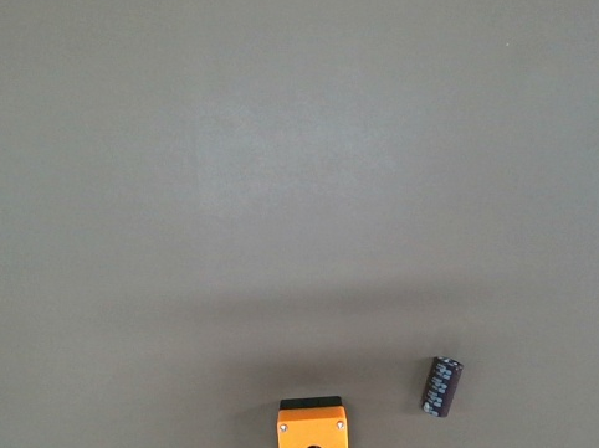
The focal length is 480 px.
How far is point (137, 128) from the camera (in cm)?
50.3
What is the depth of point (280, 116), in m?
0.501
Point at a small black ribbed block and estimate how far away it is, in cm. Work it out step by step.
Location: (440, 386)
Endpoints: (432, 416), (449, 357)
Span in pixels = sqrt((449 - 432)^2 + (416 - 357)^2) = 61 px
Physical span: about 6.8 cm
Depth = focal length * physical span / span in pixels = 480 * 6.8 / 61 = 53.5 cm
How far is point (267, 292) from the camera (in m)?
0.532
